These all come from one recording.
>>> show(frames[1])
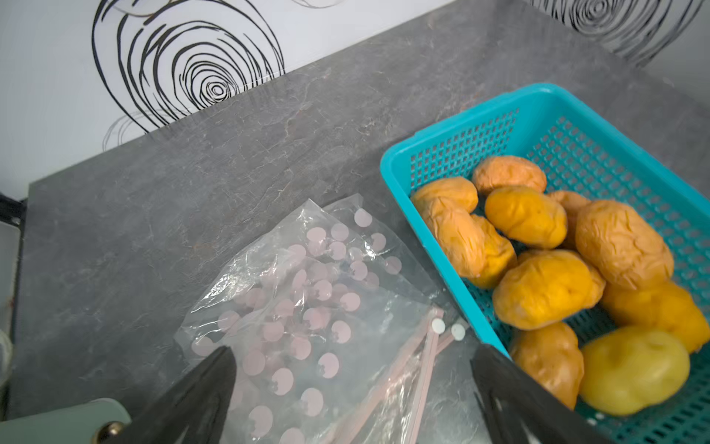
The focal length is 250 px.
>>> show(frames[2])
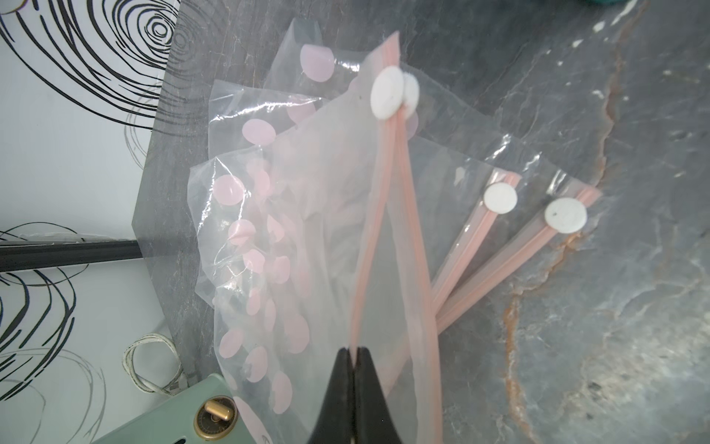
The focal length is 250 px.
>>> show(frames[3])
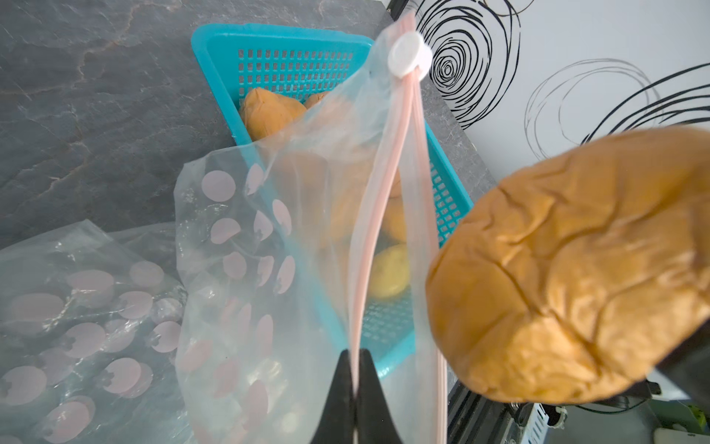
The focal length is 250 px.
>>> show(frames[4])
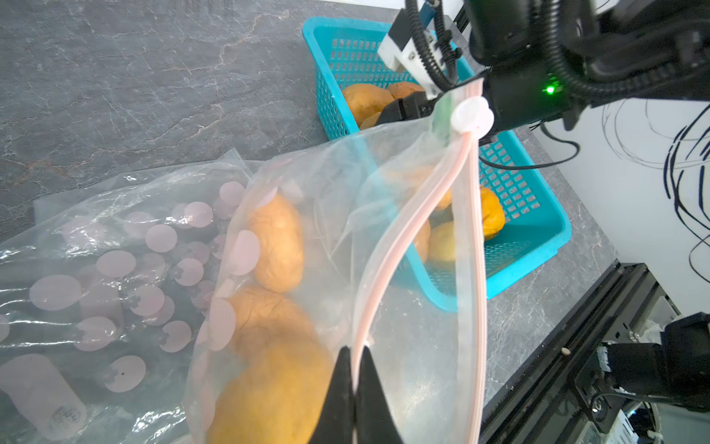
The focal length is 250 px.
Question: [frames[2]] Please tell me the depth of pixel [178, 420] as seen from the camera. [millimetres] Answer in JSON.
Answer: {"result_mm": 236}

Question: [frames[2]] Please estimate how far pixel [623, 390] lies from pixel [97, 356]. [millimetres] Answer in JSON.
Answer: {"result_mm": 642}

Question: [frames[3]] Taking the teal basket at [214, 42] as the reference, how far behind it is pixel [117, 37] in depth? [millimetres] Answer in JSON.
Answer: {"result_mm": 58}

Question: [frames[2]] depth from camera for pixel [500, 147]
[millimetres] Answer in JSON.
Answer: {"result_mm": 143}

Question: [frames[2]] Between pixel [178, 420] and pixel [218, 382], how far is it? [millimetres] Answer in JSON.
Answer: {"result_mm": 47}

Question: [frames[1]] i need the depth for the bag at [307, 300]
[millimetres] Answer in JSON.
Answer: {"result_mm": 330}

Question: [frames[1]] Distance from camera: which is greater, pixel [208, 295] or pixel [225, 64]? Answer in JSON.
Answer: {"result": "pixel [225, 64]"}

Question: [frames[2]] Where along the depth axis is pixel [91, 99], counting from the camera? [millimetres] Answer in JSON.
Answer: {"result_mm": 407}

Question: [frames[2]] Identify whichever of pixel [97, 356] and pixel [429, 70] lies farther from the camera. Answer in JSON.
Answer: {"result": "pixel [97, 356]"}

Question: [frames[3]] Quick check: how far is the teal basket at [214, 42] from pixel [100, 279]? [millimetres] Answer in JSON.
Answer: {"result_mm": 231}

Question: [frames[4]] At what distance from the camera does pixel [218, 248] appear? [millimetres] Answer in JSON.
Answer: {"result_mm": 257}

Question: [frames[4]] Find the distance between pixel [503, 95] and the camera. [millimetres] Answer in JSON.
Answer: {"result_mm": 204}

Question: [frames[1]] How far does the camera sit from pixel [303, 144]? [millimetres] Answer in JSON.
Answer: {"result_mm": 450}

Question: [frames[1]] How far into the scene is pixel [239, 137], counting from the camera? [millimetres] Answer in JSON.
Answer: {"result_mm": 470}

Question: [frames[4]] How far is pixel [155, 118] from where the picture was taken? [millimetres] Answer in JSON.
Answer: {"result_mm": 293}

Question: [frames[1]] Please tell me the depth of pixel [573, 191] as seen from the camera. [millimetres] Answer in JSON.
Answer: {"result_mm": 323}

